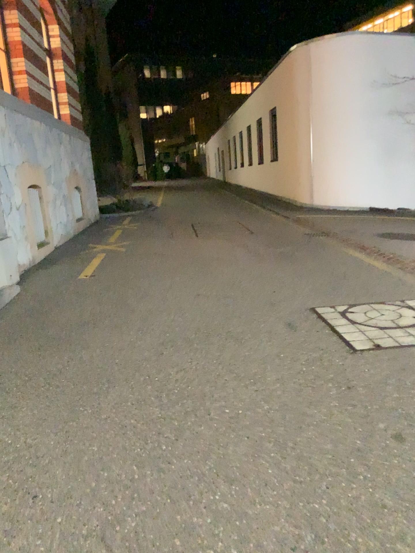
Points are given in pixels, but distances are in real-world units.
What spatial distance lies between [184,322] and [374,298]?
1.86 metres

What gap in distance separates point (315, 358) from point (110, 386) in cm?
148

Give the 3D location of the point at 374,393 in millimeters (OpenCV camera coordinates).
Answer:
(1031, 757, 2820)

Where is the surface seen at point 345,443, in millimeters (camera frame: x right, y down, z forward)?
(719, 890, 2361)

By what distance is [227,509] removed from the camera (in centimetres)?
196

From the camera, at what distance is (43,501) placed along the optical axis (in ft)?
6.77

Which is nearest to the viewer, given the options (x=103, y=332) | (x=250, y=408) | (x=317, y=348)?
(x=250, y=408)

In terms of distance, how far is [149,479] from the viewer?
2172mm

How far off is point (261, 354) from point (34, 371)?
5.57 feet

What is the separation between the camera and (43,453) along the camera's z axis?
240cm

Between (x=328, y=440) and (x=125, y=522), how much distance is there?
110cm

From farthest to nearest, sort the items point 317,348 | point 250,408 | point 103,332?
point 103,332 → point 317,348 → point 250,408

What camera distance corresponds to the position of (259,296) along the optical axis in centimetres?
468

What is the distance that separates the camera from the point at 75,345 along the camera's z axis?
12.6ft

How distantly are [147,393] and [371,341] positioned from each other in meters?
1.80

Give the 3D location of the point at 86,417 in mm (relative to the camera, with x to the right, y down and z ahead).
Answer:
(-717, 875, 2732)

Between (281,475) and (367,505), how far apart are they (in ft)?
1.30

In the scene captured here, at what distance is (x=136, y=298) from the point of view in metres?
4.93

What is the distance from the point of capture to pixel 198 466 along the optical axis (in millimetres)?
2252

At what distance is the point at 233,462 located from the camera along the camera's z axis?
2268 mm

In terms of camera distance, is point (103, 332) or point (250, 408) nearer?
point (250, 408)
